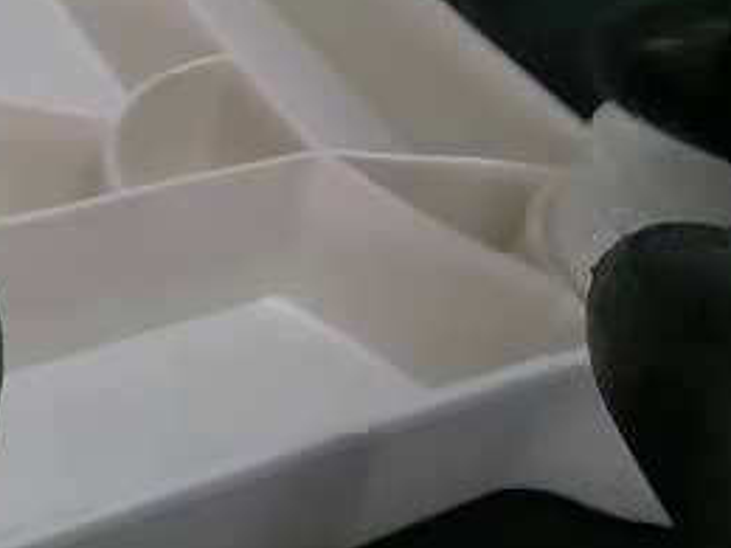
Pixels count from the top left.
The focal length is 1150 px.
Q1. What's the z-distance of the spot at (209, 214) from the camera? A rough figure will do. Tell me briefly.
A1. 17 centimeters.

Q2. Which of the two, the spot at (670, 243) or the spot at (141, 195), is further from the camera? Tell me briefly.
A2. The spot at (141, 195) is further.

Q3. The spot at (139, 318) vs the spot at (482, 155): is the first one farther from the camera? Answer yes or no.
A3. No.

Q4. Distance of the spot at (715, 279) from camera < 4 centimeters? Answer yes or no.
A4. No.

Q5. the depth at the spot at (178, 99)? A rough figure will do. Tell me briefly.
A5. It's about 19 centimeters away.

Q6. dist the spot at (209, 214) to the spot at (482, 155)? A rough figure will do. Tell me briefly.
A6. Just about 6 centimeters.

